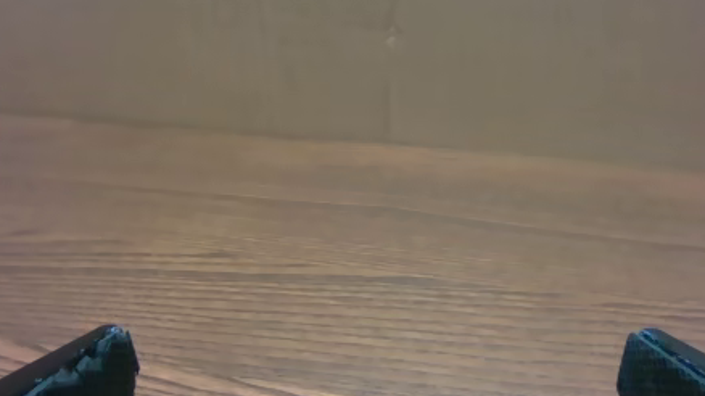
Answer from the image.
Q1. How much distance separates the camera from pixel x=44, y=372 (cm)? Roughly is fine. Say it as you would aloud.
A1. eight centimetres

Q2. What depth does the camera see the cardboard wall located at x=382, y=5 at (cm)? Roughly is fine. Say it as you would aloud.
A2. fifty-six centimetres

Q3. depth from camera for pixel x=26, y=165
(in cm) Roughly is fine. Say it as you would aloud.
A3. sixty-one centimetres

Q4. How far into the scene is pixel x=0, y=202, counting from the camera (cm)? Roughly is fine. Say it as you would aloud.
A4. fifty-three centimetres

